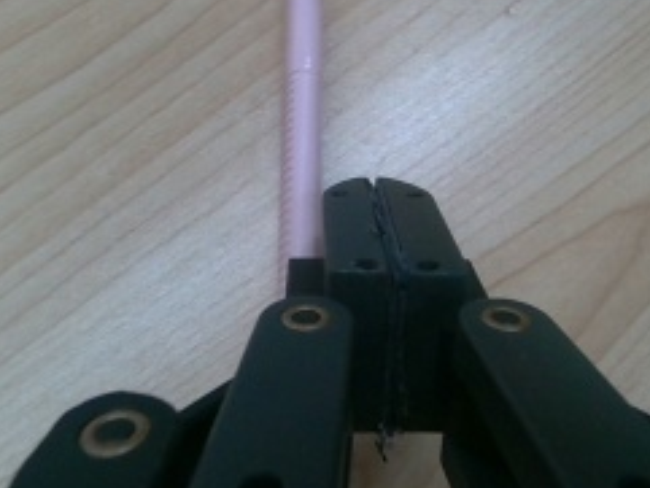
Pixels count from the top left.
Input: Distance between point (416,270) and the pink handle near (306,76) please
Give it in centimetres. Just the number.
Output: 6.5
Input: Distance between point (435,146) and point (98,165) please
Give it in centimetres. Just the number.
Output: 7.1
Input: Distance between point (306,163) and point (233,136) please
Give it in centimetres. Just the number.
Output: 1.7
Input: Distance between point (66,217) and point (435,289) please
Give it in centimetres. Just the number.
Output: 7.7
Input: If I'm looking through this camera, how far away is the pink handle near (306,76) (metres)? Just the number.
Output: 0.128
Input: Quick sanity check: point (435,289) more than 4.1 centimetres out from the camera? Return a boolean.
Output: True
